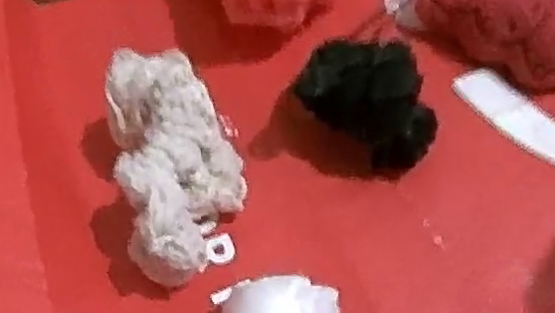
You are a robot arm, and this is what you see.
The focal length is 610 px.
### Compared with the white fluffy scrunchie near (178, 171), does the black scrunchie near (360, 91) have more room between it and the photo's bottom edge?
yes

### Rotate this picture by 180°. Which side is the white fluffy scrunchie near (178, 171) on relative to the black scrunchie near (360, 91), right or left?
right

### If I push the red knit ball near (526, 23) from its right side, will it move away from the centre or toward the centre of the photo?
toward the centre

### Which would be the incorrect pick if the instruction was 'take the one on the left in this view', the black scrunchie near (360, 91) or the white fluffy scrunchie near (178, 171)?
the black scrunchie

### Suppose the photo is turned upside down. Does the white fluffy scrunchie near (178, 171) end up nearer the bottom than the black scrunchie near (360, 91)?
no

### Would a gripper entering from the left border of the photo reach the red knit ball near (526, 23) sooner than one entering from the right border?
no

